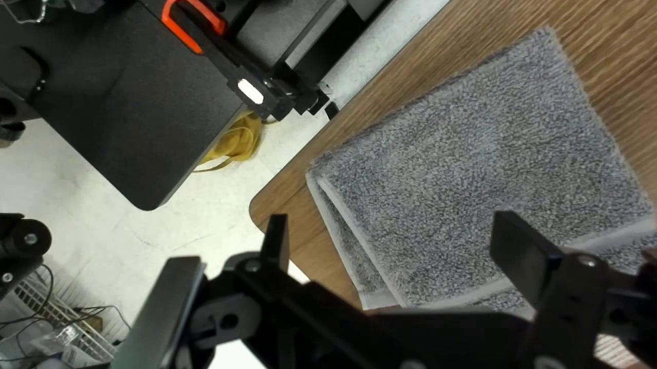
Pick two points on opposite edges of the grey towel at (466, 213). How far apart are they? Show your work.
Actual size ≈ 17.6 cm
Opposite edges: (375, 266), (609, 131)
Size in the image = √((609 - 375)² + (266 - 131)²) = 270 px
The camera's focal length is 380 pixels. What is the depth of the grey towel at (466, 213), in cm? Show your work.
Distance = focal length × actual size / size in the image = 380 × 17.6 / 270 = 24.8 cm
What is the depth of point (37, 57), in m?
0.32
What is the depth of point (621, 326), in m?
0.11
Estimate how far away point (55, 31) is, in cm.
30.6
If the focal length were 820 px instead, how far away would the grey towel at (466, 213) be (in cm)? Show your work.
Distance = focal length × actual size / size in the image = 820 × 17.6 / 270 = 53.5 cm
